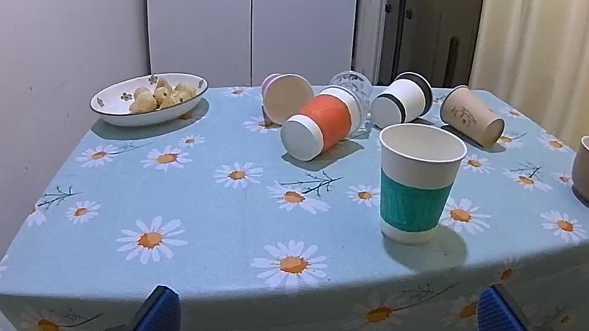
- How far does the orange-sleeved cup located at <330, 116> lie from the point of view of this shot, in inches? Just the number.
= 17.3
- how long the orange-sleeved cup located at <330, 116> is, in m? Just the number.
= 0.111
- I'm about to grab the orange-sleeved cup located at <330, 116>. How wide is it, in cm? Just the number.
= 6.0
